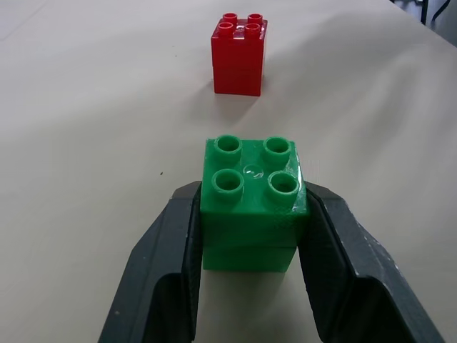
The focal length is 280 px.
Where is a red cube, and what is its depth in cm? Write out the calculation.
Location: (240, 55)
Edges: (234, 94), (240, 18)
Span in pixels = √((240 − 234)² + (94 − 18)²) = 76 px
Physical span ≈ 4.9 cm
Distance = focal length × physical span / span in pixels = 280 × 4.9 / 76 = 18.1 cm
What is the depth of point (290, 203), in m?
0.08
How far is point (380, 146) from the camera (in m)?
0.15
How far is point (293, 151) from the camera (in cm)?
9.5
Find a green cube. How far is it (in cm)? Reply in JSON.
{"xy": [251, 208], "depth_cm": 7.8}
